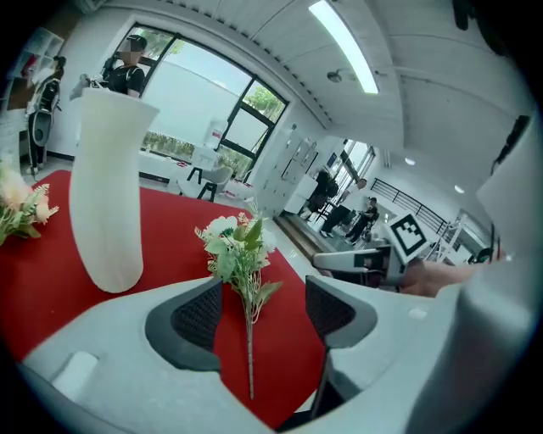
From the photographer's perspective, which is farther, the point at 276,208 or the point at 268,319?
the point at 276,208

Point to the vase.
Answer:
(105, 196)

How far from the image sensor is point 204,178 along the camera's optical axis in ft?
4.960

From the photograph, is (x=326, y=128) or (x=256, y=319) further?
(x=326, y=128)

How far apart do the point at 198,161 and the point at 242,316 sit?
2091 mm

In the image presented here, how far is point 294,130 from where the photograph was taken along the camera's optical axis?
84.74 inches

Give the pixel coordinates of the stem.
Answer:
(249, 339)

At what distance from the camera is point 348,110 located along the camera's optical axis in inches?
75.78

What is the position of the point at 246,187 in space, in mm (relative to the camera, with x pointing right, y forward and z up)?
(-407, 2554, 536)

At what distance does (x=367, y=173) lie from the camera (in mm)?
5106

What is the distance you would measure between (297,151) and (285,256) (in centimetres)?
200.3

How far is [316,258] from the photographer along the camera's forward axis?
19.7cm

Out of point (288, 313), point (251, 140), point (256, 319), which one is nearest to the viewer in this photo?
point (256, 319)

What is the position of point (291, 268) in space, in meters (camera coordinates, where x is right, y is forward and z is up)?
(0.078, 0.381, -0.170)

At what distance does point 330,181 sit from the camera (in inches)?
123.91

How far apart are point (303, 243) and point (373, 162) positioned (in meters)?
5.886

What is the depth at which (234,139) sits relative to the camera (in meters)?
2.429

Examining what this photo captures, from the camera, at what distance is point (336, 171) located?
4.190 m

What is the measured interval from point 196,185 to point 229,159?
4.833 ft
